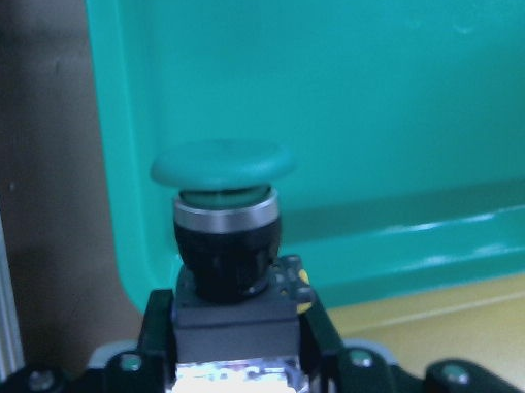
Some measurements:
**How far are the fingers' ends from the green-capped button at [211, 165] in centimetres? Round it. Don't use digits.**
Six centimetres

